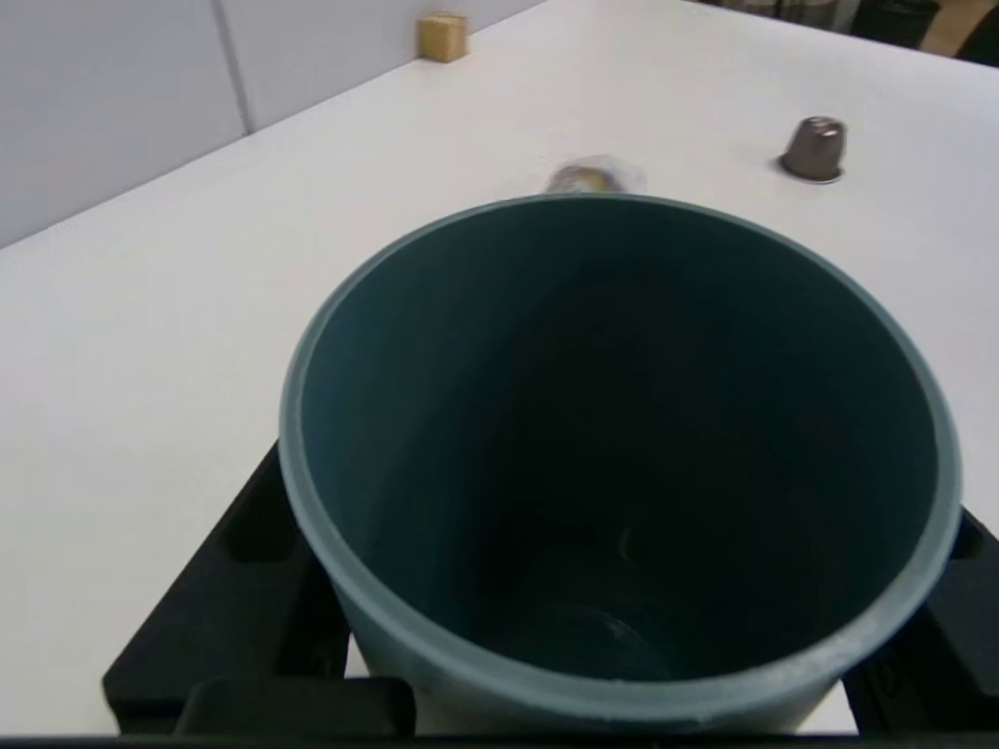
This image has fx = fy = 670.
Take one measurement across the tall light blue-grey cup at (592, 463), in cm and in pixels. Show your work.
Actual size: about 6.8 cm
Opposite edges: (282, 465), (958, 461)
Size in pixels = sqrt((958 - 282)^2 + (465 - 461)^2) = 676 px
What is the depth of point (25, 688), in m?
0.172
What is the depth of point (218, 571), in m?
0.076
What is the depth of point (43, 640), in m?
0.181
